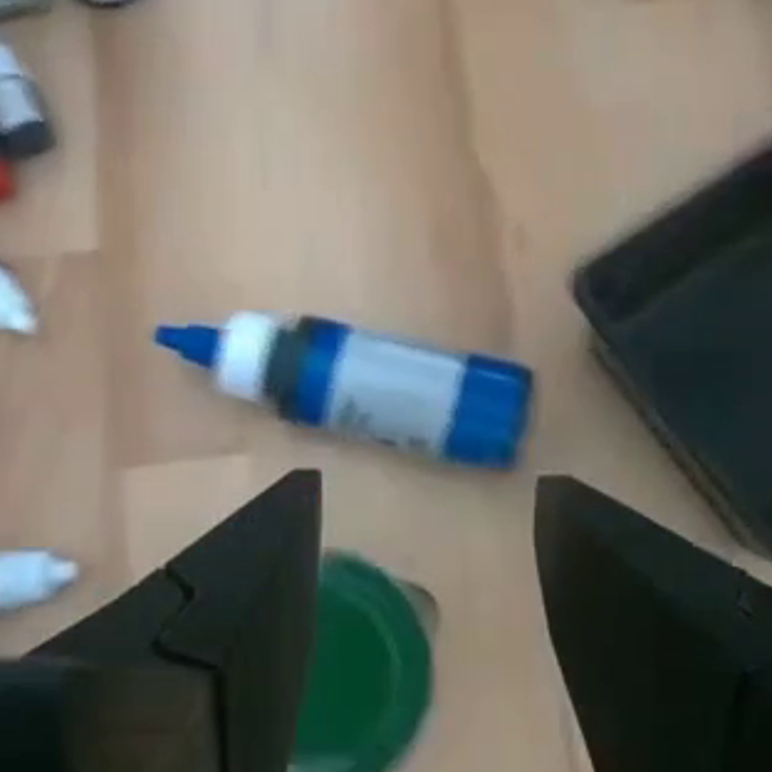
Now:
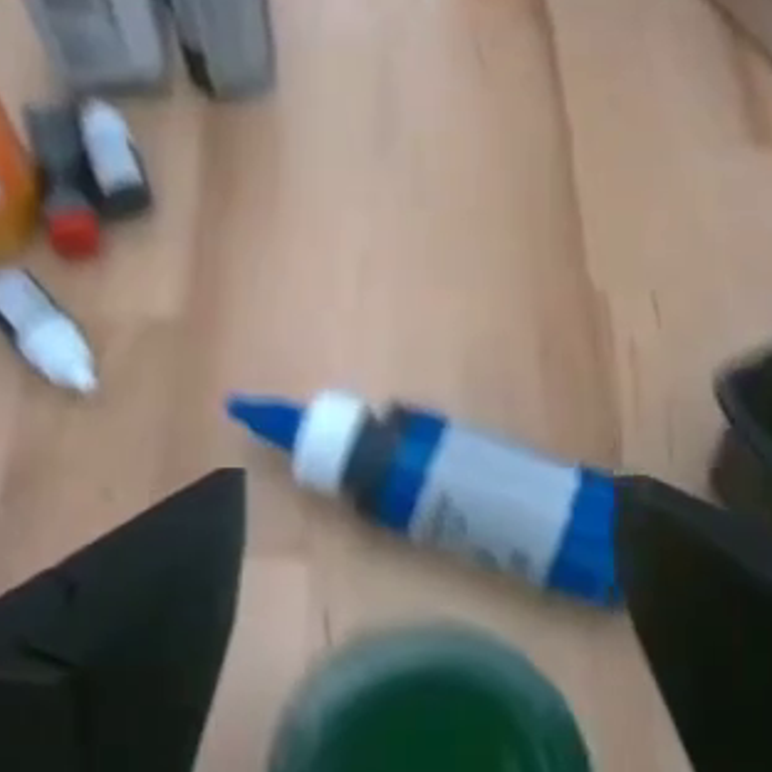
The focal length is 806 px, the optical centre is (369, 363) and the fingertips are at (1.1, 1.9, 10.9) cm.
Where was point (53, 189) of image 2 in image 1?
out of view
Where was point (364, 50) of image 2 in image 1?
out of view
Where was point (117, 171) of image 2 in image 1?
[14, 116]
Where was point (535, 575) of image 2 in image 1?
[432, 452]
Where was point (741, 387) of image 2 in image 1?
[594, 282]
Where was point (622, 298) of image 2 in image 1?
[506, 180]
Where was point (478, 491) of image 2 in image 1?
[379, 390]
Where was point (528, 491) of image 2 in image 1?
[422, 384]
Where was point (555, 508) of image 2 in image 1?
[446, 396]
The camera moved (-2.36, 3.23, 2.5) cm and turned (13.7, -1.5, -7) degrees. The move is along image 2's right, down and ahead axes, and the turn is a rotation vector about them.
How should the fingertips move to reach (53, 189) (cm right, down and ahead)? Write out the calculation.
In image 1: out of view, so can't triangulate
Depth by eye ≈ 27.0 cm
Right of the camera = (x - centre x) · depth / focal length = (53 - 369) · 27.0 / 806 = -10.6 cm
Down from the camera = (y - centre y) · depth / focal length = (189 - 363) · 27.0 / 806 = -5.8 cm
Offset = (right, down, depth) - fingertips = (-10.6, -5.8, 27.0) - (1.1, 1.9, 10.9) = (-11.7, -7.7, 16.1) cm
Would closing now pinch that exact spot? no
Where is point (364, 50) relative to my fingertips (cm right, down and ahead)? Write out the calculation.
In image 1: out of view, so can't triangulate
Depth by eye ≈ 32.5 cm
Right of the camera = (x - centre x) · depth / focal length = (364 - 369) · 32.5 / 806 = -0.2 cm
Down from the camera = (y - centre y) · depth / focal length = (50 - 363) · 32.5 / 806 = -12.6 cm
Offset = (right, down, depth) - fingertips = (-0.2, -12.6, 32.5) - (1.1, 1.9, 10.9) = (-1.3, -14.5, 21.6) cm
Would closing now pinch that exact spot? no
